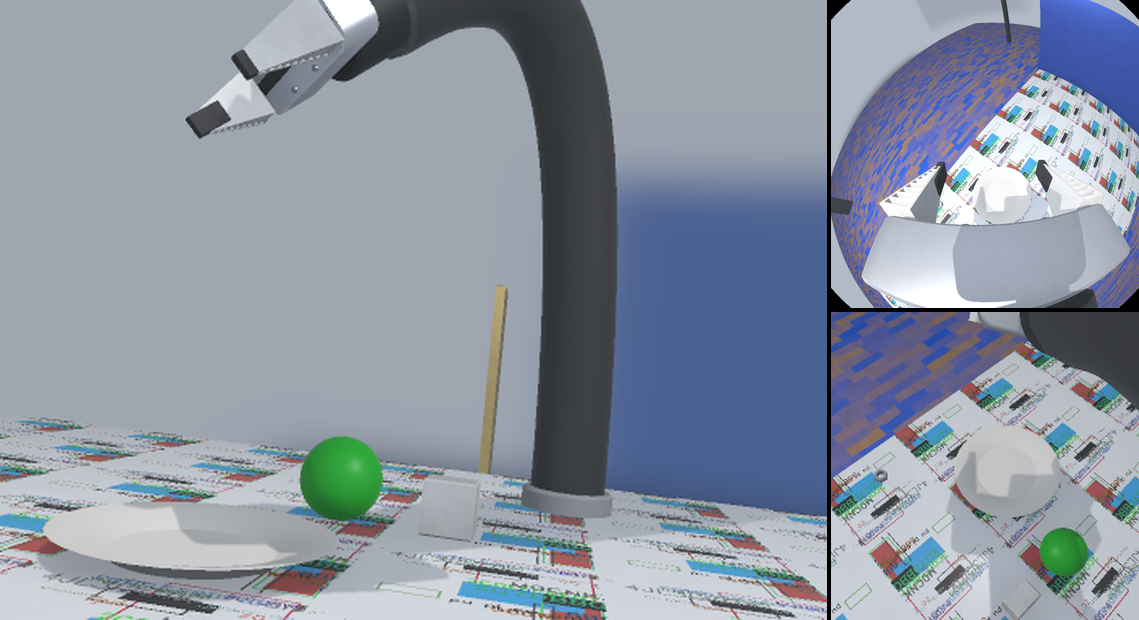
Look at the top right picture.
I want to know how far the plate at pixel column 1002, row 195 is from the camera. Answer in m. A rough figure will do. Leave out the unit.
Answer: 0.37
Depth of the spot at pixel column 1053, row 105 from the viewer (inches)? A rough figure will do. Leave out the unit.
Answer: 18
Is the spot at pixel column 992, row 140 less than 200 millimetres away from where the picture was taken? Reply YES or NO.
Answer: NO
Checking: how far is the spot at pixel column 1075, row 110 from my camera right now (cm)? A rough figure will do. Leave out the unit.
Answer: 42
